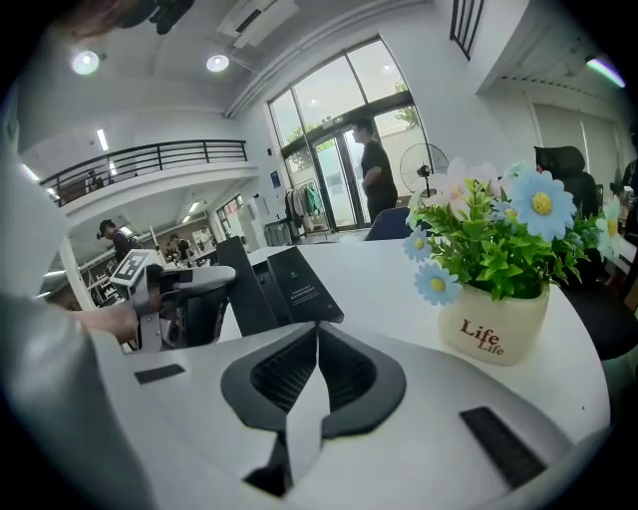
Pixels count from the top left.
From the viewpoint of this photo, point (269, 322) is seventeen centimetres away.
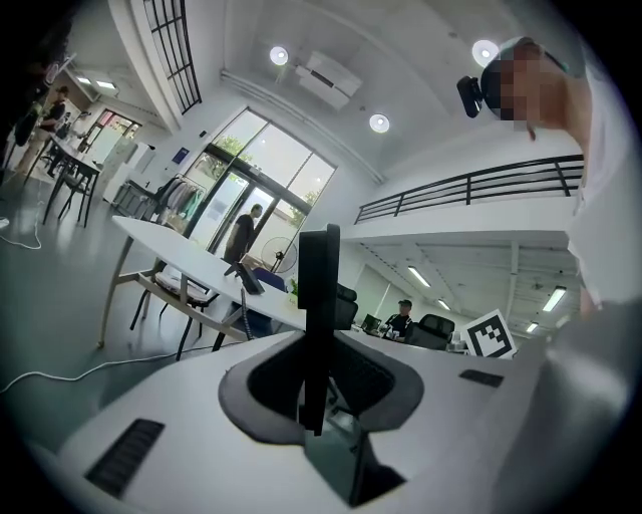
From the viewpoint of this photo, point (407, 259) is three hundred sixty-five centimetres away.
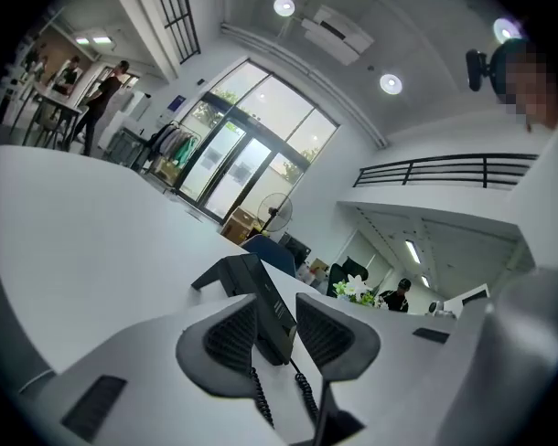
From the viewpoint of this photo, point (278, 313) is twenty-four centimetres away.
